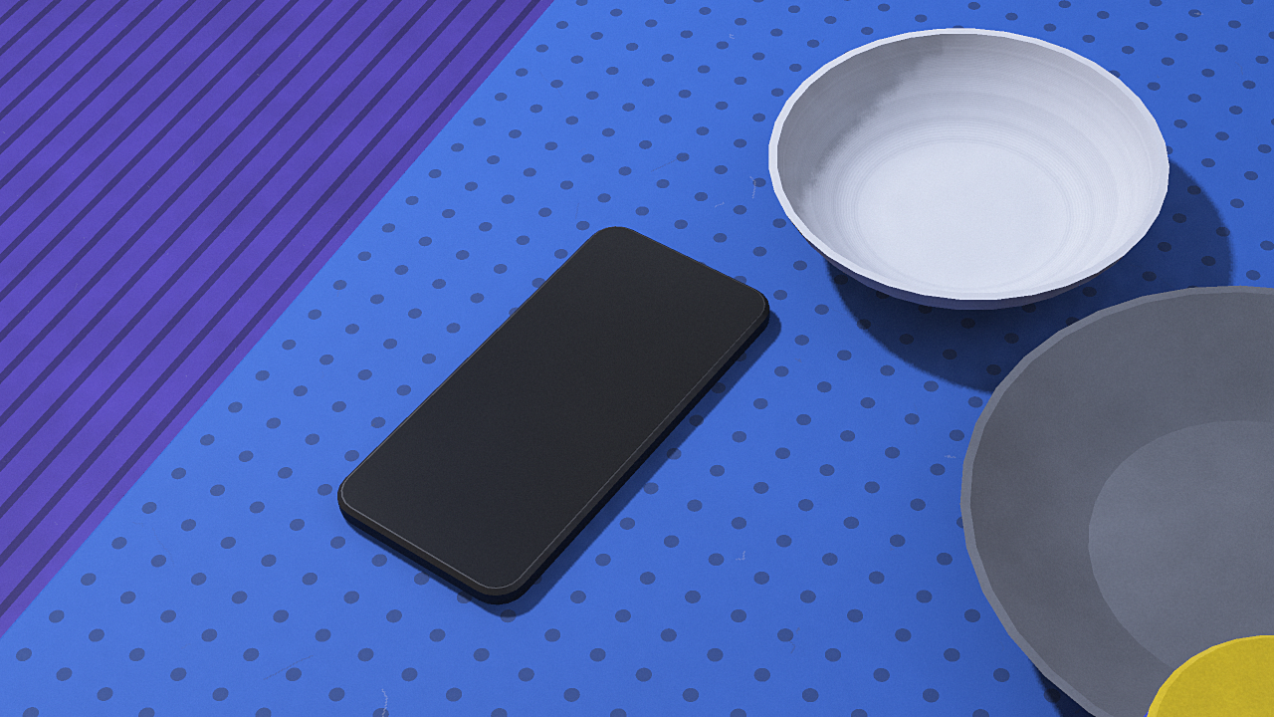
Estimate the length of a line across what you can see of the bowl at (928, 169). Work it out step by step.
Physical size: about 13.7 cm
Edge pixels: (768, 169), (1168, 169)
Apparent size = 1168 - 768 = 400 px
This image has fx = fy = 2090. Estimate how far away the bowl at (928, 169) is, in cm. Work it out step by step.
Distance = focal length * physical size / apparent size = 2090 * 13.7 / 400 = 71.6 cm
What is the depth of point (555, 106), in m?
0.804
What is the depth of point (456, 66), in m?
1.771
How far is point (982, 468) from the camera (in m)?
0.647
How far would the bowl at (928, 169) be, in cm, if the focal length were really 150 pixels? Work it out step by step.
Distance = focal length * physical size / apparent size = 150 * 13.7 / 400 = 5.1 cm
